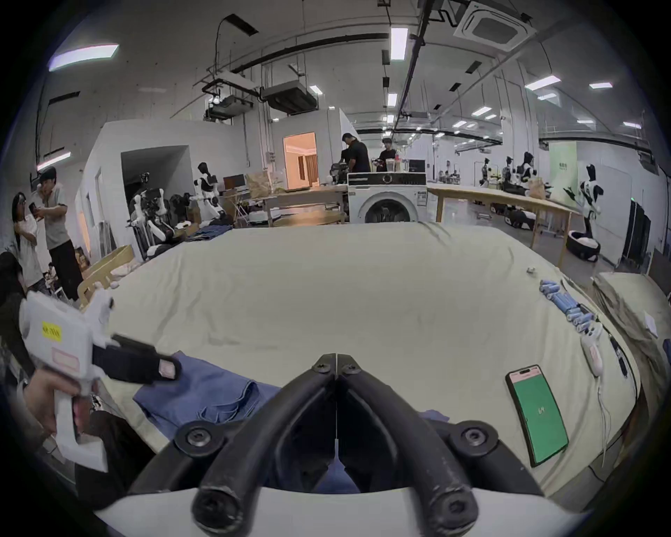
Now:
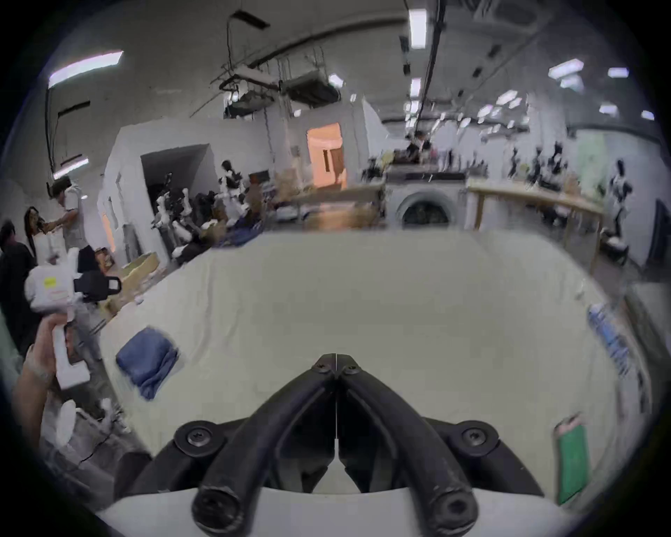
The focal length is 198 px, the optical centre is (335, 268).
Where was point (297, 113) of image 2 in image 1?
[275, 120]
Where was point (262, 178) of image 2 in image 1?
[237, 183]
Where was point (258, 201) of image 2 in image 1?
[232, 205]
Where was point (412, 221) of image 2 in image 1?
[376, 221]
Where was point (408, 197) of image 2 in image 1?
[370, 197]
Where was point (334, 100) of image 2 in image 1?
[312, 109]
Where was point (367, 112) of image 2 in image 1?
[343, 122]
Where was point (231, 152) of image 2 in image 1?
[208, 155]
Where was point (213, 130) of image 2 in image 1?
[192, 132]
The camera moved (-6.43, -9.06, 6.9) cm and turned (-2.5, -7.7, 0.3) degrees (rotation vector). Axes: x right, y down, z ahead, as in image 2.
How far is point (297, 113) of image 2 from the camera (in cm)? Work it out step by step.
Same point in image 1: (275, 120)
Lens distortion: too large to triangulate
Depth ≈ 510.1 cm
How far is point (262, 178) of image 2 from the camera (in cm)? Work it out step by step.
Same point in image 1: (237, 183)
Lens distortion: too large to triangulate
Depth ≈ 504.0 cm
